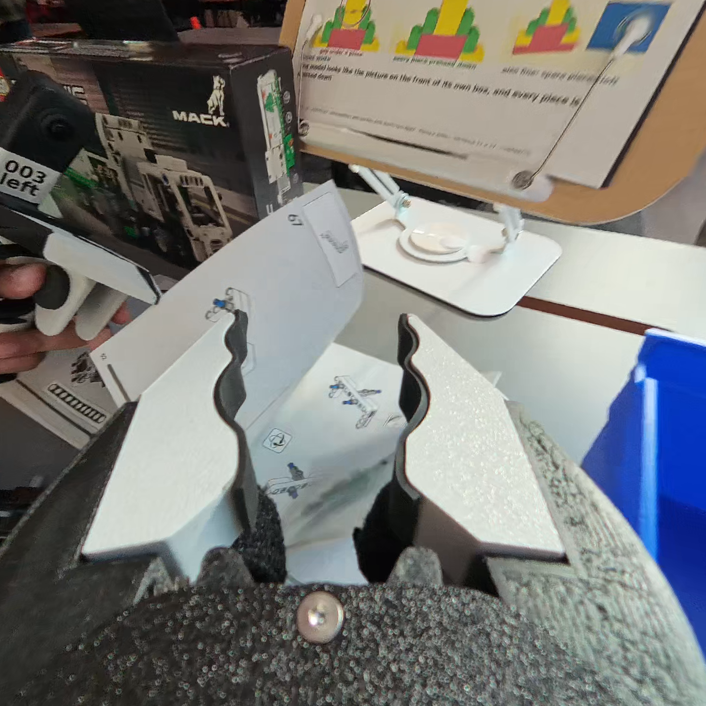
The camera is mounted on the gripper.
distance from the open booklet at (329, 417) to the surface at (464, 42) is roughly 11 in
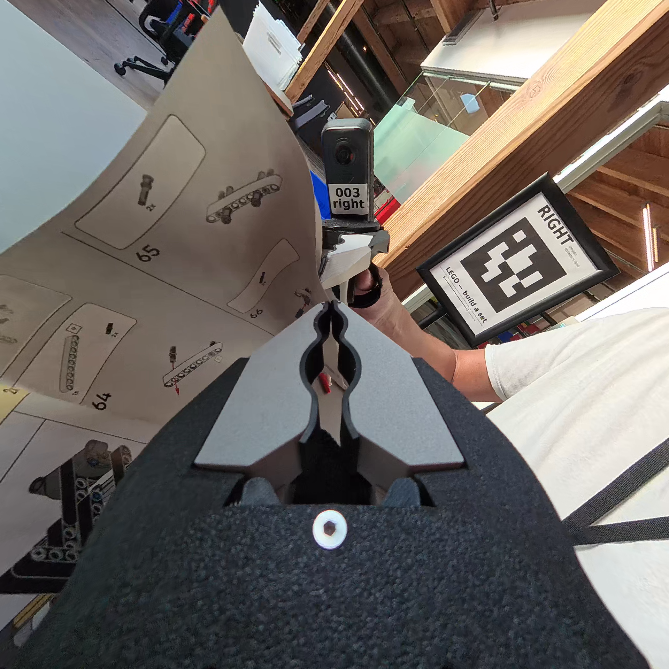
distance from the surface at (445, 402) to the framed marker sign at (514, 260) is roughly 27 in
